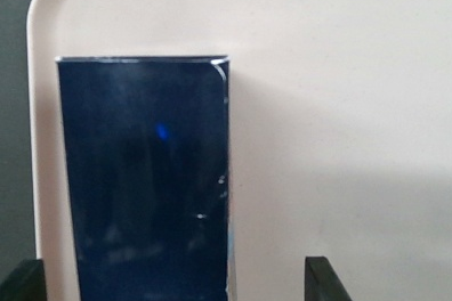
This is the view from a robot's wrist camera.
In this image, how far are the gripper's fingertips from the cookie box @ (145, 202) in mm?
Approximately 23 mm.
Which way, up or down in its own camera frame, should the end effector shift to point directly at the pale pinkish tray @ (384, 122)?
Up.
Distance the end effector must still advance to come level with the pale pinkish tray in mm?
Approximately 56 mm.
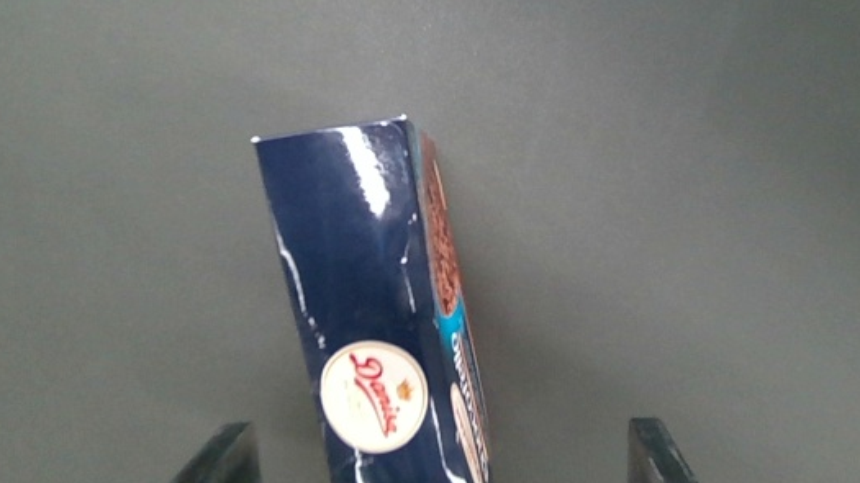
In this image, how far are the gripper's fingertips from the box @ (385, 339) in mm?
Approximately 26 mm.
